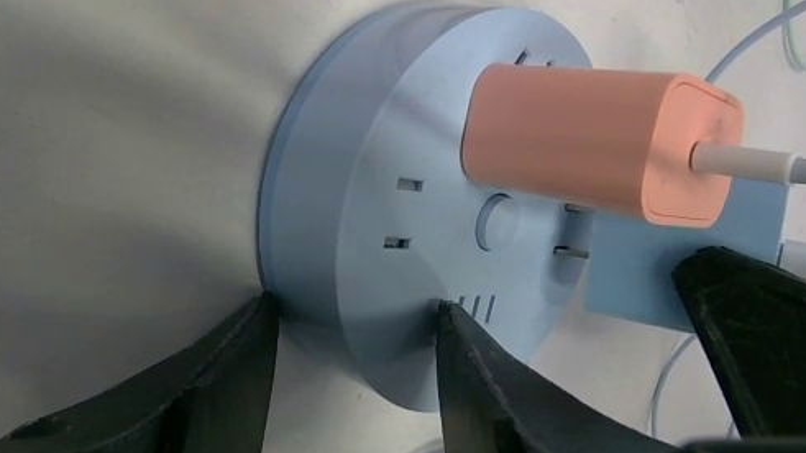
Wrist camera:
Question: How long is the orange plug, measured along its longest visible side? No need to be exact. Say it as you would aloud.
Answer: Five centimetres.

Question: Work out how far the round socket is from the camera's viewpoint. No need to be exact. Say it as you would aloud.
Answer: Thirteen centimetres.

Question: Give the depth of the orange plug relative to the camera. No need to be exact. Say it as you would aloud.
Answer: Twelve centimetres.

